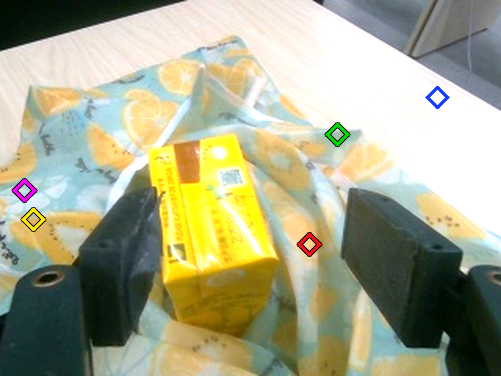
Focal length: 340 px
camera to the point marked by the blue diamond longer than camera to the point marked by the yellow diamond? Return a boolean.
true
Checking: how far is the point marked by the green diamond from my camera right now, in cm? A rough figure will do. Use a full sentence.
In camera coordinates, the point marked by the green diamond has a depth of 20 cm.
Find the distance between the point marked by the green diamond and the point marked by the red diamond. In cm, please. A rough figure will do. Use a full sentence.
The estimated distance from the point marked by the red diamond to the point marked by the green diamond is 7 cm.
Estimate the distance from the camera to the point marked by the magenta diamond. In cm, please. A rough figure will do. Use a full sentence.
The point marked by the magenta diamond appears at a camera distance of 18 cm.
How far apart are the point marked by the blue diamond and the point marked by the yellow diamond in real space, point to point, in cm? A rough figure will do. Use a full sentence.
The distance separating the point marked by the blue diamond and the point marked by the yellow diamond is roughly 38 cm.
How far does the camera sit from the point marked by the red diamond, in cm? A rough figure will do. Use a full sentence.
The range from the camera to the point marked by the red diamond is 18 cm.
